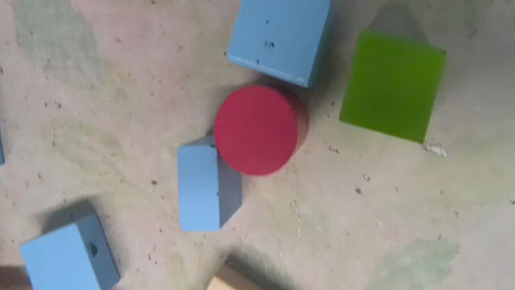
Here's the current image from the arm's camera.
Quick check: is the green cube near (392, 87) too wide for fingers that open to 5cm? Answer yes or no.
no
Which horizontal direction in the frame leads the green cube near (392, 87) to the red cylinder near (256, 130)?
left
